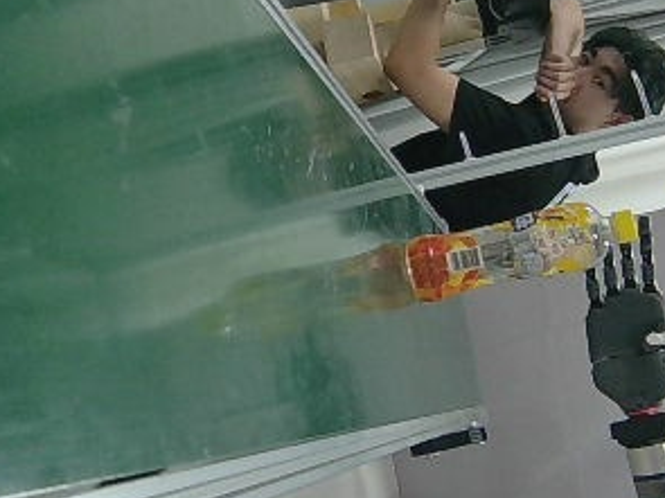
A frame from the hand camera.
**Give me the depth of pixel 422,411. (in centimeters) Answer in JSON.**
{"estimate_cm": 90.4}

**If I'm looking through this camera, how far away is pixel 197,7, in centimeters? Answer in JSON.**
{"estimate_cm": 43.7}

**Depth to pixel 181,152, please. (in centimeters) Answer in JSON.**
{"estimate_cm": 37.7}

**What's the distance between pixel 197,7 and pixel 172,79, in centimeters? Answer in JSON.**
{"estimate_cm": 6.8}

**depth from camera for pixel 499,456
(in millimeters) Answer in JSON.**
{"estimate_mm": 1733}

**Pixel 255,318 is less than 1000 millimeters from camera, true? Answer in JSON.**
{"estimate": true}

